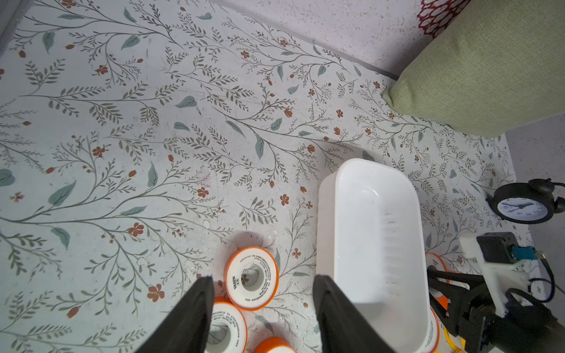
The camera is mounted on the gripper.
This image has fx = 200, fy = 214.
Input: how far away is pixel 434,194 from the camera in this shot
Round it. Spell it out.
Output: Forty-three centimetres
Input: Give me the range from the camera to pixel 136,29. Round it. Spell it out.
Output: Thirty centimetres
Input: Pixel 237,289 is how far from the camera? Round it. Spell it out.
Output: Twenty-five centimetres
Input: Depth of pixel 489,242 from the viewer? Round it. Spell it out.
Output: Twenty-five centimetres
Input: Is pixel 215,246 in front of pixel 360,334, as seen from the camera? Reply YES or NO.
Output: NO
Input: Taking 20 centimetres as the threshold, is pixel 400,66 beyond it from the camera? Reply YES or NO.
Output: YES
